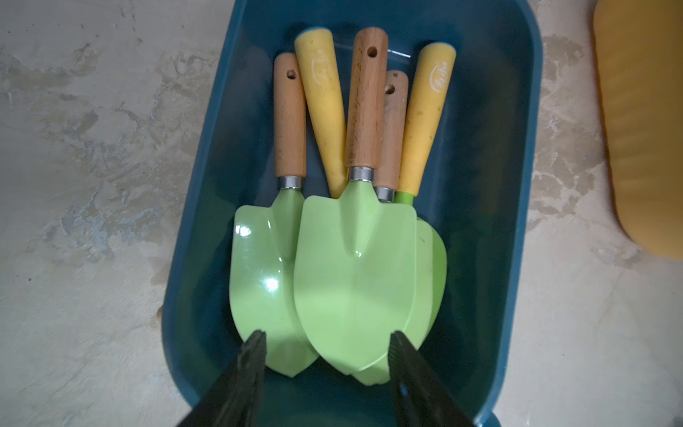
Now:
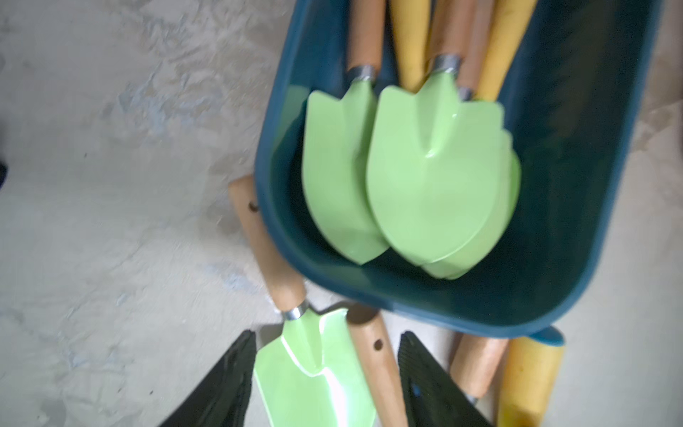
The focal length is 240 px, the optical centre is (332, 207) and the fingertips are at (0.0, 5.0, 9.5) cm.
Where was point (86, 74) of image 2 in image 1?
[30, 202]
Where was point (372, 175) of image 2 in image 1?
[297, 285]
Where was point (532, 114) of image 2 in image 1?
[454, 200]
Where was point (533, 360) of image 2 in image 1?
out of view
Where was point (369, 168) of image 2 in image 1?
[295, 278]
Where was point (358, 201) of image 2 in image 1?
[289, 308]
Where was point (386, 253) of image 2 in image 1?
[318, 361]
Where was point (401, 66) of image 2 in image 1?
[326, 170]
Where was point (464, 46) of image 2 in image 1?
[373, 158]
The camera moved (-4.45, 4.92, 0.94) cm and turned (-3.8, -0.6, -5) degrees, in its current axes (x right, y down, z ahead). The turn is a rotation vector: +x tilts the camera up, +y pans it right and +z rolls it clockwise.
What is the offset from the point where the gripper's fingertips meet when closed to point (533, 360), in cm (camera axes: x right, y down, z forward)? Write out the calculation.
In image 1: out of view, so can't triangulate
Depth ~ 14.0 cm
Right of the camera ~ 11.8 cm
Down from the camera ~ 8.4 cm
Offset = (right, down, depth) - fingertips = (11.8, 8.4, 14.0) - (0.0, 5.0, 9.5) = (11.8, 3.4, 4.5) cm
Between the fingers? no
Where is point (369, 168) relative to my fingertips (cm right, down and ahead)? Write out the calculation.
In image 1: (295, 278)
Lens distortion: small, but non-square pixels can throw off triangulation
Depth ~ 13.6 cm
Right of the camera = (x - centre x) * depth / focal length = (369 - 332) * 13.6 / 240 = 2.1 cm
Down from the camera = (y - centre y) * depth / focal length = (168 - 207) * 13.6 / 240 = -2.2 cm
Offset = (right, down, depth) - fingertips = (2.1, -2.2, 13.6) - (0.0, 5.0, 9.5) = (2.1, -7.2, 4.1) cm
Between the fingers? no
